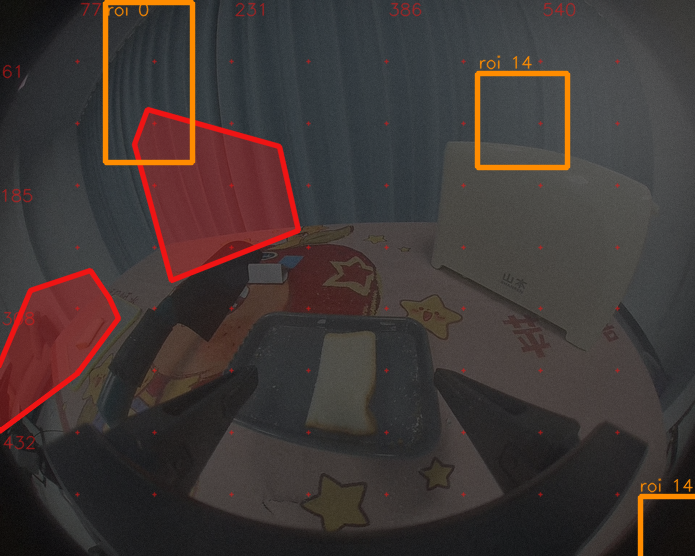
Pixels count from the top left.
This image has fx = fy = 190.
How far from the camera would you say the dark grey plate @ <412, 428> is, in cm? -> 9.2
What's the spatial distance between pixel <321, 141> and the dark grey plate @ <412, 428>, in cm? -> 96.2
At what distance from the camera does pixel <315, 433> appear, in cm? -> 9.5
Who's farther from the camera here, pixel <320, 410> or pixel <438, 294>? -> pixel <438, 294>
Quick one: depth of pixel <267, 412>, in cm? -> 10.6
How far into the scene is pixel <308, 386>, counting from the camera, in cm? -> 12.3
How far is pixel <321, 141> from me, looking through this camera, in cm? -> 72.5
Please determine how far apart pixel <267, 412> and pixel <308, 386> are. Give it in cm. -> 3.5
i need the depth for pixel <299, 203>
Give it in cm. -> 94.0
